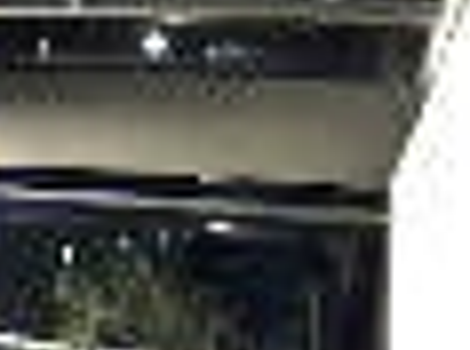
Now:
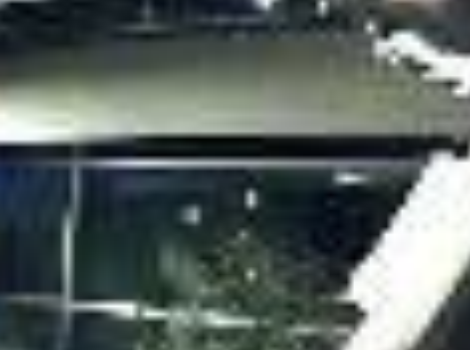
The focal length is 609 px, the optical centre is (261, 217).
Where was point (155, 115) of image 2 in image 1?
[45, 147]
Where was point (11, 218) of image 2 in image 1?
out of view
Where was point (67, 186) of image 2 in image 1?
out of view
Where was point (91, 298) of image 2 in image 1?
out of view
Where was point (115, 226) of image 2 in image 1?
out of view
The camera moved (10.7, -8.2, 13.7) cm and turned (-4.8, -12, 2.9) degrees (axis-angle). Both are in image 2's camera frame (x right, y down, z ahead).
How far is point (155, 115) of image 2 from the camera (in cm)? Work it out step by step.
Same point in image 1: (45, 147)
Lens distortion: too large to triangulate
Depth by eye ≈ 305.3 cm
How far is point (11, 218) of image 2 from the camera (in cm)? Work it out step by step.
Same point in image 1: out of view, so can't triangulate
Depth by eye ≈ 430.4 cm
